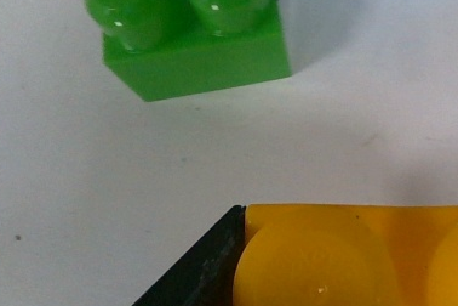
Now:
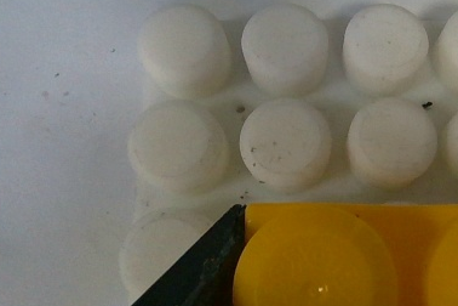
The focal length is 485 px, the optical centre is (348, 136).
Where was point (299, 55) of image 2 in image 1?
out of view
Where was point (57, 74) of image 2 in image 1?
out of view
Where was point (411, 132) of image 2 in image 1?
out of view
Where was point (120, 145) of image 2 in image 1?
out of view
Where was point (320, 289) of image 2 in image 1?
moved
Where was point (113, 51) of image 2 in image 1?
out of view
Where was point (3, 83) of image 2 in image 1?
[449, 144]
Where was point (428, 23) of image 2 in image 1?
out of view
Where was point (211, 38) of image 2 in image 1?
out of view
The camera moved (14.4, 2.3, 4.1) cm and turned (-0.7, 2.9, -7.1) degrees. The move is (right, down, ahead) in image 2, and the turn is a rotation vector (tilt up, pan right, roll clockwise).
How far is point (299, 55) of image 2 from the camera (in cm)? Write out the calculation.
In image 1: out of view, so can't triangulate
Depth ≈ 14.3 cm
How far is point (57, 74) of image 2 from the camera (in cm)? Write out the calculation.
In image 1: out of view, so can't triangulate
Depth ≈ 15.9 cm
